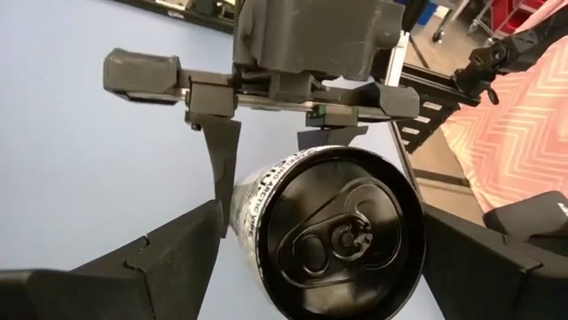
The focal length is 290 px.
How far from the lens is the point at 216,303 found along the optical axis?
0.901 ft

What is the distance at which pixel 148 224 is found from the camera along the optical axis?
303 mm

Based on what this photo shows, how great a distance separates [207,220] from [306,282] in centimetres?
3.9

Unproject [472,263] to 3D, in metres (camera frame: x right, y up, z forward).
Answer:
(0.047, -0.025, 0.072)

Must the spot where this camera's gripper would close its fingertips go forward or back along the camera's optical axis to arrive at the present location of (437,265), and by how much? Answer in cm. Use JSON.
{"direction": "back", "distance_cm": 2.4}

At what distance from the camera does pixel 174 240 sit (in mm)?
72

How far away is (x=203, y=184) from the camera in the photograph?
362 millimetres

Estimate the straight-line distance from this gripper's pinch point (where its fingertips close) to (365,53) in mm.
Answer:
87

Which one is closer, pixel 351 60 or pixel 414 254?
pixel 414 254

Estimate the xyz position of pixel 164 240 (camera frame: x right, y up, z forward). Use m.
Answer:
(-0.031, -0.019, 0.072)

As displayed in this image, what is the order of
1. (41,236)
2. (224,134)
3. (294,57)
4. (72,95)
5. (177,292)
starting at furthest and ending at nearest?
(72,95) > (41,236) > (224,134) > (294,57) > (177,292)

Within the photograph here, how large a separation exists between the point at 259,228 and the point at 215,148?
0.318 feet

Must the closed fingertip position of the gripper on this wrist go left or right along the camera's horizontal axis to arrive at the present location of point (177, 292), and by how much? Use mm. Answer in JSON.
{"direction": "left", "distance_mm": 38}

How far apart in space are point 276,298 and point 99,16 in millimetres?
588

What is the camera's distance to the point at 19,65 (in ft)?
1.220

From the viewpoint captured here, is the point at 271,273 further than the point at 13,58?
No

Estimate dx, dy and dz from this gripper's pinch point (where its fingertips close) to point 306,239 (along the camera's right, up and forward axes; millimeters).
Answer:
(-3, -6, -14)

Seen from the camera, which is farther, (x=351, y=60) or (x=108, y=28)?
(x=108, y=28)

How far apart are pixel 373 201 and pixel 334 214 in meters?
0.015

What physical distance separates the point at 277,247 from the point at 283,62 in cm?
8.7

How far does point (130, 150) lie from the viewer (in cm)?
35.5

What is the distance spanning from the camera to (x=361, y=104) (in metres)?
0.195

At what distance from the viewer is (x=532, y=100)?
2052 mm

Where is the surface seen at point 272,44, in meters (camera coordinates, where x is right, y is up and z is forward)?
(-0.007, 0.056, 0.136)

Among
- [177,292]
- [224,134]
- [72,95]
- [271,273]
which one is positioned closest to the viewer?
[177,292]

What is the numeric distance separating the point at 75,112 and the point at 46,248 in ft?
0.591

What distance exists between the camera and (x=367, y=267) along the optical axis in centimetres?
9.8
